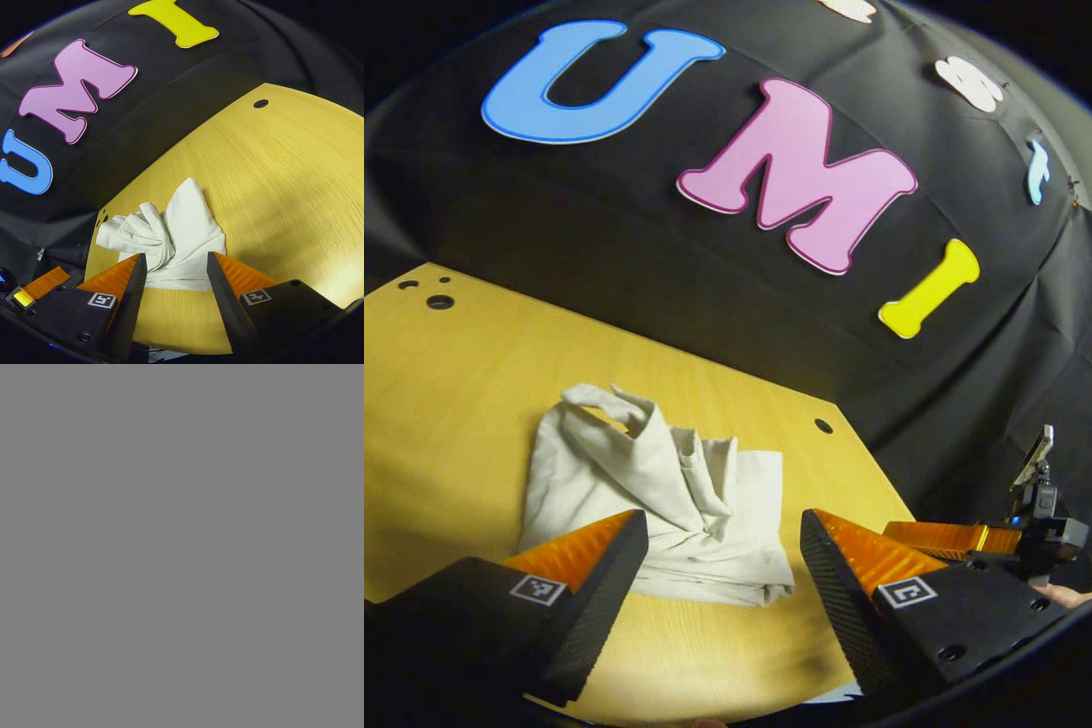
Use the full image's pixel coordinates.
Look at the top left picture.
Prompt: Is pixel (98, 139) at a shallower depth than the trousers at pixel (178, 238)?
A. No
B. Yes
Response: A.

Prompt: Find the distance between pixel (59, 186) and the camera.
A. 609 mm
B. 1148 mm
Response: A.

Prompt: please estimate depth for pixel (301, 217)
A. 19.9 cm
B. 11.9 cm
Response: A.

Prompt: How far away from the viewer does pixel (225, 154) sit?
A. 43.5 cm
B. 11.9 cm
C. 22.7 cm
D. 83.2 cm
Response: A.

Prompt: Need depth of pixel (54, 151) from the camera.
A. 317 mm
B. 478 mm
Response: B.

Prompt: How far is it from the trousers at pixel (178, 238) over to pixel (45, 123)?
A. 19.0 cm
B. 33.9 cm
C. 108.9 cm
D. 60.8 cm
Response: D.

